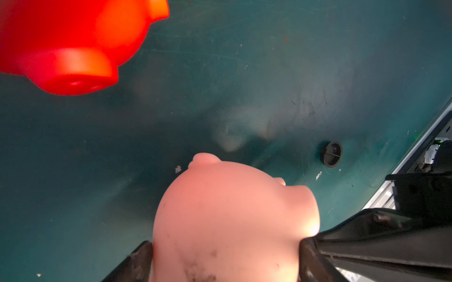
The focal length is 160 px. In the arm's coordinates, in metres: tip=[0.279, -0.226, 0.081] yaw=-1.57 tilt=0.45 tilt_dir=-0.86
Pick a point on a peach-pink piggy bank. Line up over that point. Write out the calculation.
Peach-pink piggy bank: at (233, 223)
Where the gripper would land: (224, 235)
Error right in the image ~ 0.000 m
Error up in the image ~ 0.015 m
Image right, in the arm's axes = (cos(yaw), sin(yaw)) = (cos(-1.57), sin(-1.57)) = (0.001, -1.000)
Image up, in the arm's axes = (-sin(yaw), cos(yaw)) = (1.000, 0.001)
Move = error right * image right + error up * image up = 0.000 * (0.001, -1.000) + 0.015 * (1.000, 0.001) = (0.015, 0.000) m
Target = tip + move = (0.279, -0.226) + (0.015, 0.000) = (0.294, -0.226) m
Length of the move = sqrt(0.015**2 + 0.000**2) = 0.015 m
Lined up to begin with (within 0.02 m)? 0.015 < 0.02, so yes
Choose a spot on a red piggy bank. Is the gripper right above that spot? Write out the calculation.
Red piggy bank: at (76, 52)
Where the gripper would land: (224, 235)
Error right in the image ~ -0.059 m
Error up in the image ~ 0.088 m
Image right, in the arm's axes = (cos(yaw), sin(yaw)) = (cos(-1.57), sin(-1.57)) = (0.001, -1.000)
Image up, in the arm's axes = (-sin(yaw), cos(yaw)) = (1.000, 0.001)
Move = error right * image right + error up * image up = -0.059 * (0.001, -1.000) + 0.088 * (1.000, 0.001) = (0.088, 0.059) m
Target = tip + move = (0.279, -0.226) + (0.088, 0.059) = (0.367, -0.167) m
Length of the move = sqrt(0.088**2 + 0.059**2) = 0.106 m
Lined up (within 0.02 m)? 0.106 >= 0.02, so no
